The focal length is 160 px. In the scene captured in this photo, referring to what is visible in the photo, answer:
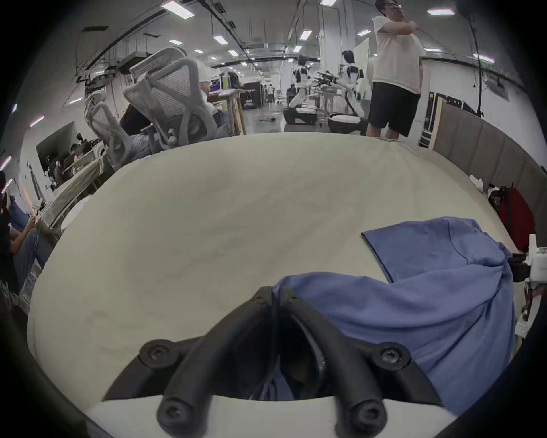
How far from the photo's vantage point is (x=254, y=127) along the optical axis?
315.6 centimetres

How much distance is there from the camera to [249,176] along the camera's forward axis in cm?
36.7

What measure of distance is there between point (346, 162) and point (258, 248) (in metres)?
0.362

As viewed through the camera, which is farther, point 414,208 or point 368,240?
point 414,208

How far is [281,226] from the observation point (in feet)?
0.799

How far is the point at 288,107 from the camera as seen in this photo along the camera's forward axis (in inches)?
113.29

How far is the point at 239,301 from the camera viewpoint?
161mm

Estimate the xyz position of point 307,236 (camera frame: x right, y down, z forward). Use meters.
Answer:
(0.048, 0.024, 0.225)

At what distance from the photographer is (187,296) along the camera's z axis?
6.42 inches

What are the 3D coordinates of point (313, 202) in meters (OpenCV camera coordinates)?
(0.071, -0.030, 0.282)

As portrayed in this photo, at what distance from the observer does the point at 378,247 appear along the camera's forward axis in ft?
0.648

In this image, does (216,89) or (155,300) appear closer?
(155,300)

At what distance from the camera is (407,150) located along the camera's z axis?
558mm

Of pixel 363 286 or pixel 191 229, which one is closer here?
pixel 363 286

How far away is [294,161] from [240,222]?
25.2 centimetres

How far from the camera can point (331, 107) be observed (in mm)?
2810

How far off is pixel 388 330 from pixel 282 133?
749 millimetres

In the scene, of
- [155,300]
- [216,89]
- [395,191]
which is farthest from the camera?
[216,89]

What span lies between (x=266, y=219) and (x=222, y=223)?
0.071 meters

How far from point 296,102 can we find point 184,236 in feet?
11.815

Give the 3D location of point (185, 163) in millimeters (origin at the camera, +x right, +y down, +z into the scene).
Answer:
(-308, -194, 488)

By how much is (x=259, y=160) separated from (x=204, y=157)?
218 millimetres

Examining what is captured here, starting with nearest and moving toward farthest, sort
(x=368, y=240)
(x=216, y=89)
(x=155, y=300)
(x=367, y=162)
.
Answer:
(x=155, y=300), (x=368, y=240), (x=367, y=162), (x=216, y=89)
